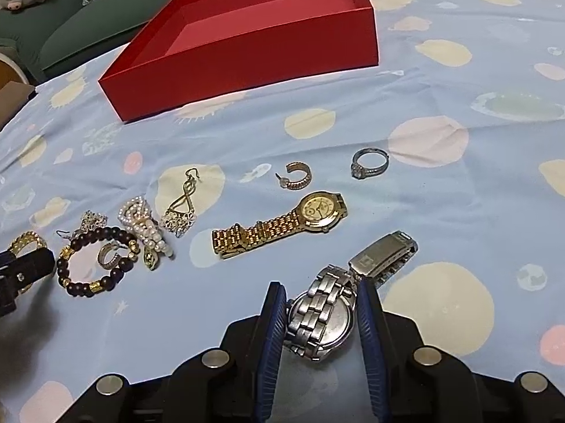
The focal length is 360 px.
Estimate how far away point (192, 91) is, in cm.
27.7
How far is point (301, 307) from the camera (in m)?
0.125
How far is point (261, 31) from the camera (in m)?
0.241
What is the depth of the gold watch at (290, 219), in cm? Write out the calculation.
Actual span ≈ 7.2 cm
Opposite edges: (212, 241), (346, 205)
Apparent span = √((346 - 212)² + (241 - 205)²) = 139 px
Distance from the camera = focal length · actual span / apparent span = 360 · 7.2 / 139 = 18.6 cm
